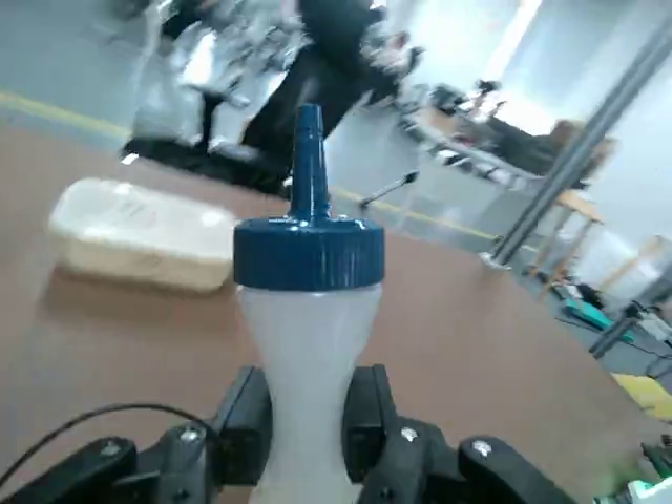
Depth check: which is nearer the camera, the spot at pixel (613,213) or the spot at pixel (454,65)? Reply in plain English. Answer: The spot at pixel (613,213) is in front.
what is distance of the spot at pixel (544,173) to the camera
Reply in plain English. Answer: 2.75m.
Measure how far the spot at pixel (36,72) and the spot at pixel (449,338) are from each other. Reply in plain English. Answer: Close to 3.33m.
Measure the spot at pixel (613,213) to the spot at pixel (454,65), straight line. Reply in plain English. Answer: ~3.50m
